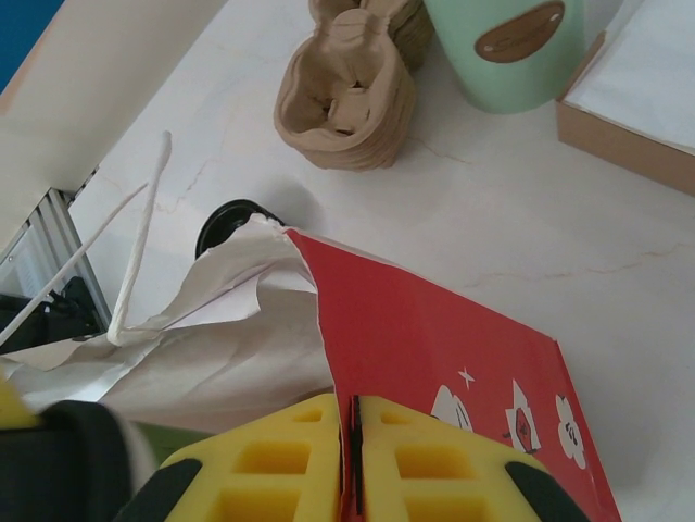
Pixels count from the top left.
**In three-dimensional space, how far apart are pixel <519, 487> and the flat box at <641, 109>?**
11.9 inches.

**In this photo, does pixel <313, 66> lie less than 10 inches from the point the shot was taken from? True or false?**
False.

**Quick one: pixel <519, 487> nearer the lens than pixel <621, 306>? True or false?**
True.

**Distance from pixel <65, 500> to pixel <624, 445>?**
12.1 inches.

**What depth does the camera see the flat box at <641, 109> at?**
10.8 inches.

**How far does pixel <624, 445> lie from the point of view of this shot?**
10.7 inches.

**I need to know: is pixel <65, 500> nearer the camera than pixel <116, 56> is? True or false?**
True.

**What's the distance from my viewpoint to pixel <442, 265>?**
14.2 inches.

